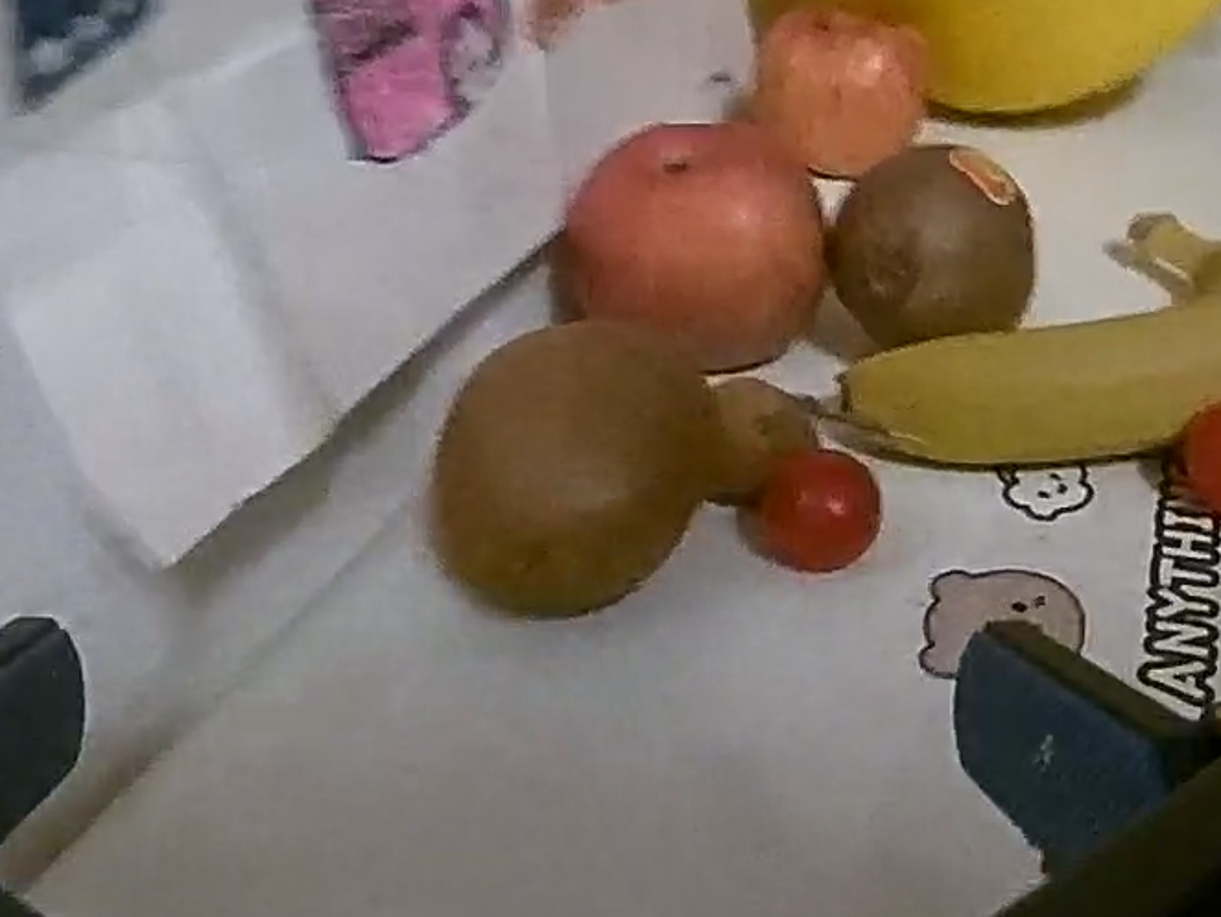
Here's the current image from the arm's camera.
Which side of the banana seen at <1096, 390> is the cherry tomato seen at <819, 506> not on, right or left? Right.
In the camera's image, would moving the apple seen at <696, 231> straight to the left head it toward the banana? No.
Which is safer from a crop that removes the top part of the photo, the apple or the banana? The banana.
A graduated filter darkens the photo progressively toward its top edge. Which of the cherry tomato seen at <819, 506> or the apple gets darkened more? The apple.
